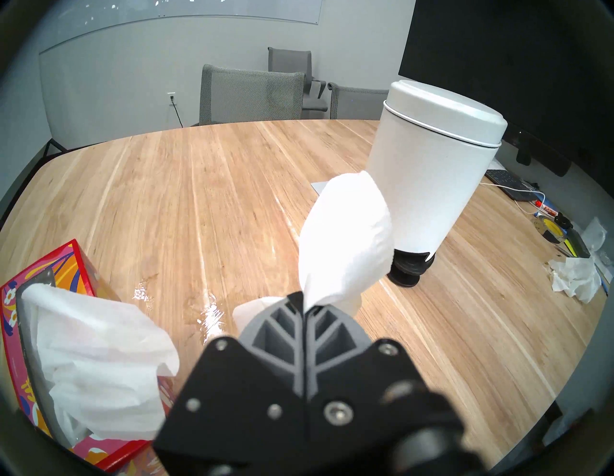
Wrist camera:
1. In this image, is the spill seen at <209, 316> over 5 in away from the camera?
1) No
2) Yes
2) Yes
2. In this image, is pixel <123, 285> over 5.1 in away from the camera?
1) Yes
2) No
1) Yes
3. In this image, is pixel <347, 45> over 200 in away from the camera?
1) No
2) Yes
1) No
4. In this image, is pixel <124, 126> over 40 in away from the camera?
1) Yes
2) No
1) Yes
